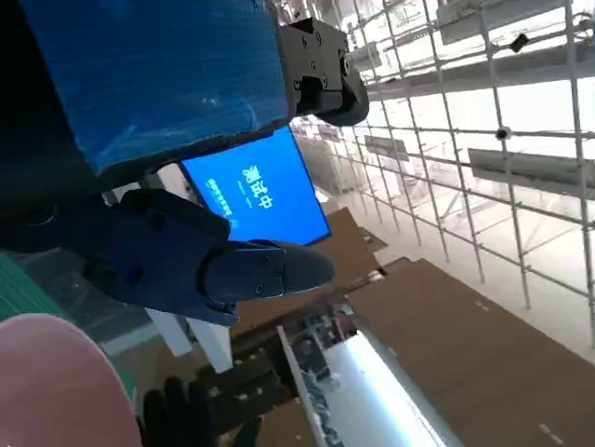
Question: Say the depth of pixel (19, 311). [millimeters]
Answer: roughly 411 millimeters

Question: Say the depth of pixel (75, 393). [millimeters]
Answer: roughly 335 millimeters

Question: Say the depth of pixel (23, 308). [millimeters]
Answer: roughly 423 millimeters

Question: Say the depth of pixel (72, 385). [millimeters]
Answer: roughly 334 millimeters

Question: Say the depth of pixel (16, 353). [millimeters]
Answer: roughly 290 millimeters

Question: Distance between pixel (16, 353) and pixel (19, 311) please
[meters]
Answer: roughly 0.151 meters

